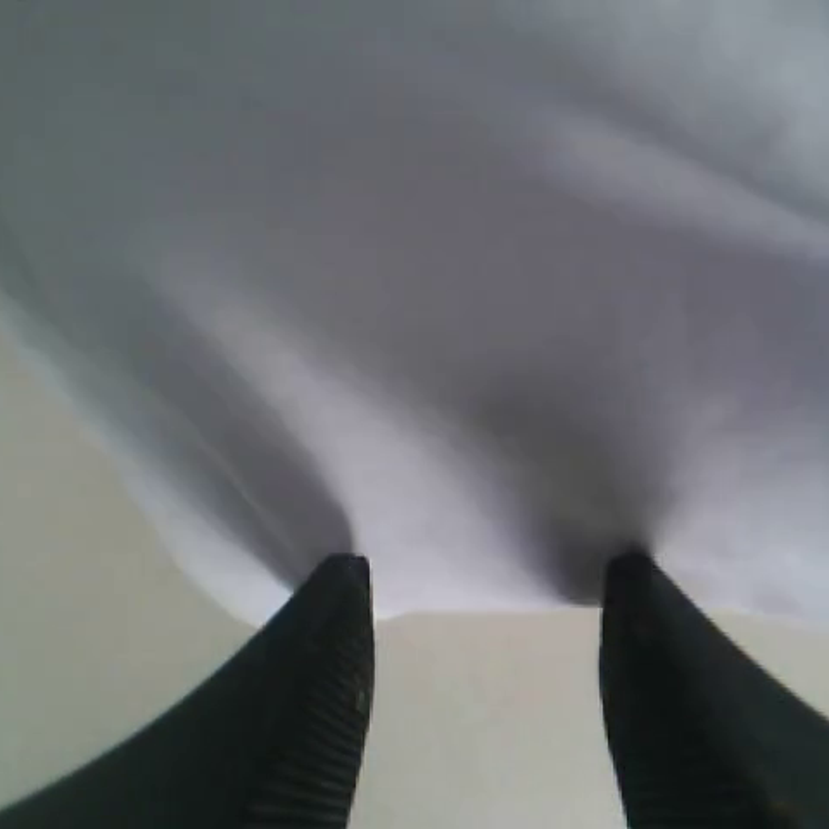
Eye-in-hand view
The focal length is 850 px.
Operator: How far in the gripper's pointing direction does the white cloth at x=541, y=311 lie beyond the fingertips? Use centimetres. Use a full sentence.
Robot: The gripper's remaining advance to be level with the white cloth at x=541, y=311 is 3.6 centimetres.
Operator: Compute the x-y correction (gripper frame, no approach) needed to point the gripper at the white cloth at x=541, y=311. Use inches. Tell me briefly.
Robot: Move 0.4 inches right and 1.3 inches up.
